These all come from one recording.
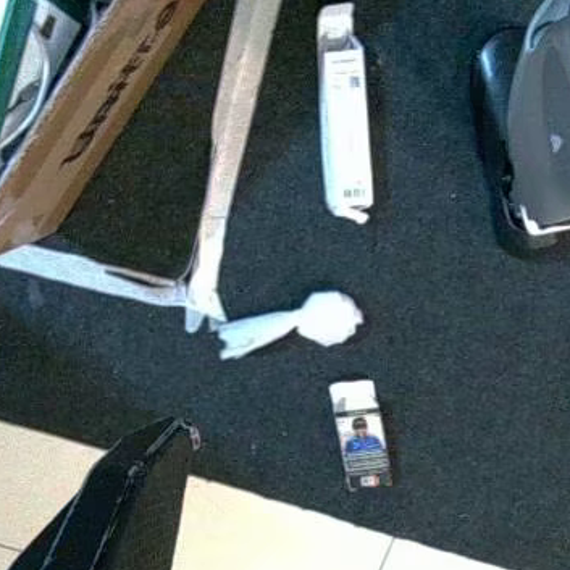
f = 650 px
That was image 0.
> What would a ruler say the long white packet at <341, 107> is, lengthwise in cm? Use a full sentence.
The physical length of the long white packet at <341, 107> comes to roughly 17.5 centimetres.
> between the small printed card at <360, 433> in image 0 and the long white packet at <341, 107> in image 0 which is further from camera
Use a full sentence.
In terms of distance to the camera, between the small printed card at <360, 433> in image 0 and the long white packet at <341, 107> in image 0 the larger belongs to the small printed card.
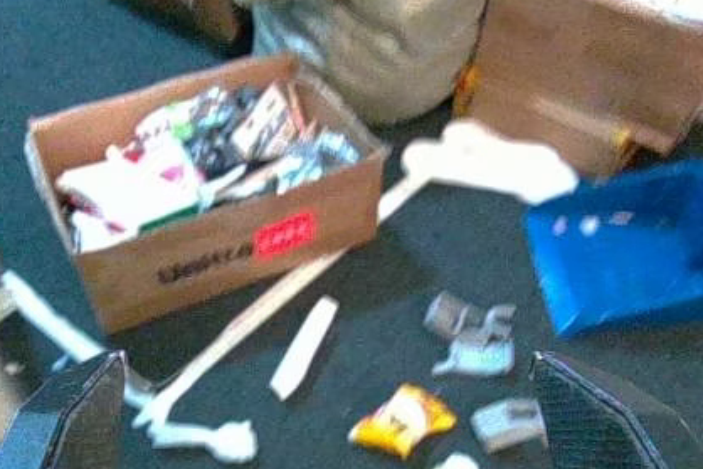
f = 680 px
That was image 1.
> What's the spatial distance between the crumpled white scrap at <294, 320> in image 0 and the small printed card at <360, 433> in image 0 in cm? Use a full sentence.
Between the crumpled white scrap at <294, 320> in image 0 and the small printed card at <360, 433> in image 0, the distance is 13.9 centimetres.
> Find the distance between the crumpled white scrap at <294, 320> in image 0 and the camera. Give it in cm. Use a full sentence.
The crumpled white scrap at <294, 320> in image 0 sits 62.1 centimetres from the camera.
